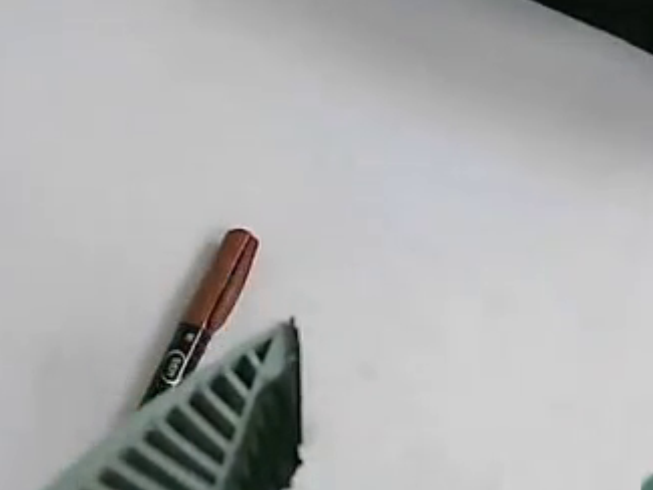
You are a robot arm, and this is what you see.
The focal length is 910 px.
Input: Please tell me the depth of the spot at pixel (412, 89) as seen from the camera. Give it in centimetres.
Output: 39.1 cm.
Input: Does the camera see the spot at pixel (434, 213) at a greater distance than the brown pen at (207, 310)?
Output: Yes.
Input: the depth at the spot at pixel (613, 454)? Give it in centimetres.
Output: 34.1 cm.
